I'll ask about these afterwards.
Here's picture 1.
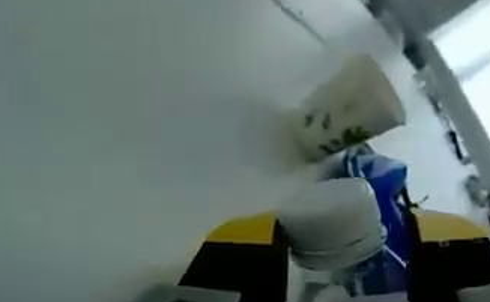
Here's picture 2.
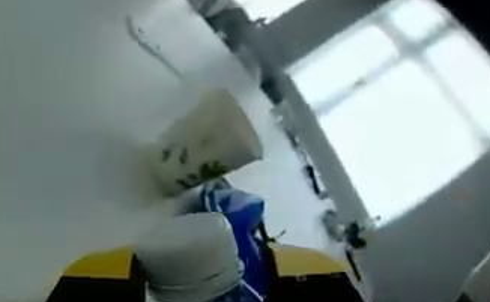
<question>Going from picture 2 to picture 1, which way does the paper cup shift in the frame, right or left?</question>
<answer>right</answer>
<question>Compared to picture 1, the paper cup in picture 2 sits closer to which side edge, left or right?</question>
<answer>left</answer>
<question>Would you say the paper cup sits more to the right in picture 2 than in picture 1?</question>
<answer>no</answer>
